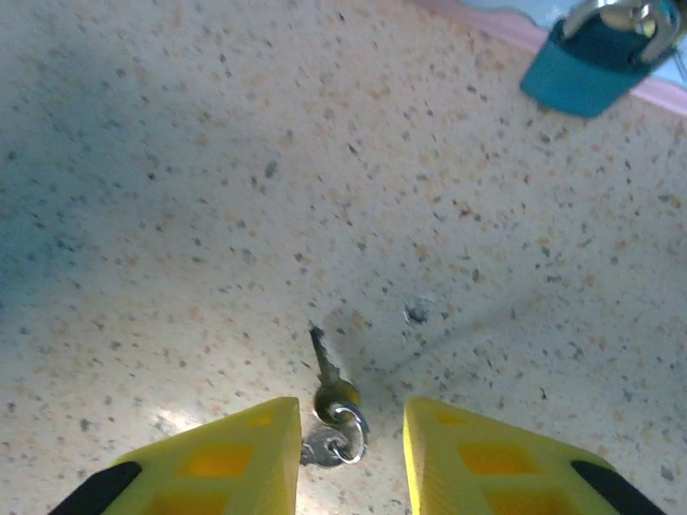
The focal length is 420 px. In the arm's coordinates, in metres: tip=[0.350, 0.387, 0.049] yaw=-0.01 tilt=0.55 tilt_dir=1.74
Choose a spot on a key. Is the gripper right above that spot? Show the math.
Key: at (324, 371)
Spot straight below the gripper: (363, 384)
Error right in the image ≈ -0.012 m
Error up in the image ≈ 0.004 m
Image right, in the arm's axes = (cos(yaw), sin(yaw)) = (cos(-0.01), sin(-0.01)) = (1.000, -0.010)
Image up, in the arm's axes = (-sin(yaw), cos(yaw)) = (0.010, 1.000)
Move = error right × image right + error up × image up = -0.012 × (1.000, -0.010) + 0.004 × (0.010, 1.000) = (-0.012, 0.004) m
Target = tip + move = (0.350, 0.387) + (-0.012, 0.004) = (0.338, 0.391) m
Length of the move = √((-0.012)² + 0.004²) = 0.013 m
Lined up (within 0.02 m)? 0.013 < 0.02, so yes
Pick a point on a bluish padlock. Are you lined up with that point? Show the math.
Bluish padlock: at (593, 59)
Spot straight below the gripper: (363, 384)
Error right in the image ≈ 0.057 m
Error up in the image ≈ 0.083 m
Image right, in the arm's axes = (cos(yaw), sin(yaw)) = (cos(-0.01), sin(-0.01)) = (1.000, -0.010)
Image up, in the arm's axes = (-sin(yaw), cos(yaw)) = (0.010, 1.000)
Move = error right × image right + error up × image up = 0.057 × (1.000, -0.010) + 0.083 × (0.010, 1.000) = (0.058, 0.082) m
Target = tip + move = (0.350, 0.387) + (0.058, 0.082) = (0.408, 0.469) m
Length of the move = √(0.058² + 0.082²) = 0.100 m
Lined up (within 0.02 m)? 0.100 ≥ 0.02, so no
